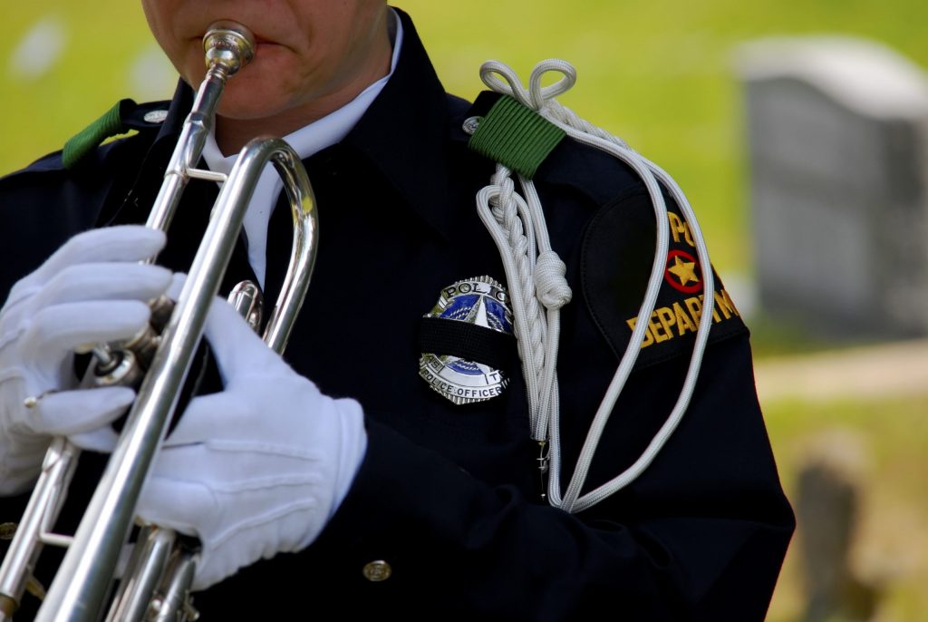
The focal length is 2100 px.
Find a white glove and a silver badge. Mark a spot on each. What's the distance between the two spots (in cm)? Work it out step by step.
White glove: pixel (255, 458), depth ~ 108.5 cm
Silver badge: pixel (471, 311), depth ~ 124.9 cm
Offset in the image plane ~ 13.6 cm
Depth offset = 124.9 - 108.5 = 16.4 cm
Total distance = sqrt(offset in the image plane**2 + depth offset**2) = sqrt(13.6**2 + 16.4**2) = 21.3 cm
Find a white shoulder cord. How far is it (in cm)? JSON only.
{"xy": [555, 289], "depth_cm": 122.7}
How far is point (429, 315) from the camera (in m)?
1.25
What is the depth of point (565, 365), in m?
1.23
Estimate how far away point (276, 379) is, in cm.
109.9
